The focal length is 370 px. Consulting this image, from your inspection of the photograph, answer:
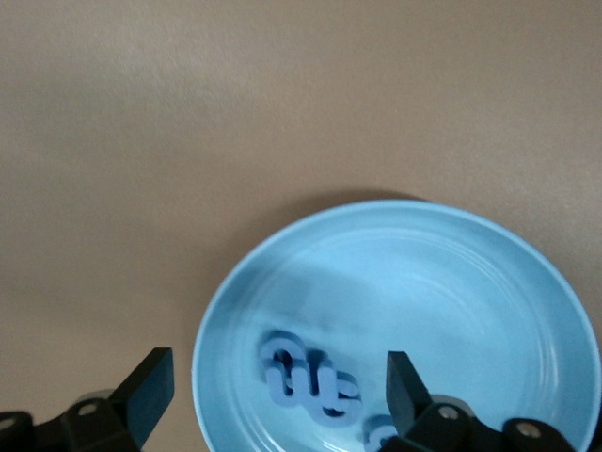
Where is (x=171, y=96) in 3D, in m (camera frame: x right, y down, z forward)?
(-0.068, -0.068, 0.186)

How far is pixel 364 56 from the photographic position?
174 millimetres

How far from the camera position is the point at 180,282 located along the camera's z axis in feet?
0.68

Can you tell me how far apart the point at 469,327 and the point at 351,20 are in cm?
16.5

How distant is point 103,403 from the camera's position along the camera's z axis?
0.351 ft

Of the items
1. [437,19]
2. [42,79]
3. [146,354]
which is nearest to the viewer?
[437,19]

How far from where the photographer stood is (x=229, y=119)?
0.610ft

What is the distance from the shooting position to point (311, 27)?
0.569 ft

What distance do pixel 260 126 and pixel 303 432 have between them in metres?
0.17

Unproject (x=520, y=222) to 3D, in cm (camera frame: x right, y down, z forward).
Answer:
(11.0, -0.4, 18.3)

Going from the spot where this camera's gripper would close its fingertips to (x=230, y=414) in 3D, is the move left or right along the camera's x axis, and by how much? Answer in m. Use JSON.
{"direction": "left", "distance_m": 0.030}

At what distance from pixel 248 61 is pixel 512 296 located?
17.4cm

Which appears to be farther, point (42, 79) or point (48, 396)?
point (48, 396)

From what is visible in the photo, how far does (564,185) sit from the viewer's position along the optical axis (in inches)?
7.00

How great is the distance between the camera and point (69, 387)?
230 mm

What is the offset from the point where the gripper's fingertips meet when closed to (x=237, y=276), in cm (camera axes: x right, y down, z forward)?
(-2.1, -4.0, 1.0)

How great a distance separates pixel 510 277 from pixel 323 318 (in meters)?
0.10

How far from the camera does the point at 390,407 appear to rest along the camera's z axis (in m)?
0.14

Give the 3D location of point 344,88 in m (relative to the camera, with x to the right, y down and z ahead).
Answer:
(0.020, -0.069, 0.178)

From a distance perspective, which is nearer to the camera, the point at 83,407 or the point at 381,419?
the point at 83,407

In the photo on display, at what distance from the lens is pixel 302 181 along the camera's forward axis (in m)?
0.19

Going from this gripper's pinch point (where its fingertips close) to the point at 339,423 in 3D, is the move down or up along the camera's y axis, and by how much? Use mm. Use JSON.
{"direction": "down", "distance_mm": 47}

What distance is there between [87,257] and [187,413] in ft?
0.37

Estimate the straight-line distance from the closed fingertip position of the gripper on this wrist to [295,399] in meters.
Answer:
0.05

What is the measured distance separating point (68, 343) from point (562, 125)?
0.980 feet

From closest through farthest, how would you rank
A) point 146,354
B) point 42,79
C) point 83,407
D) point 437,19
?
point 83,407 → point 437,19 → point 42,79 → point 146,354

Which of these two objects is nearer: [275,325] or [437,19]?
[437,19]
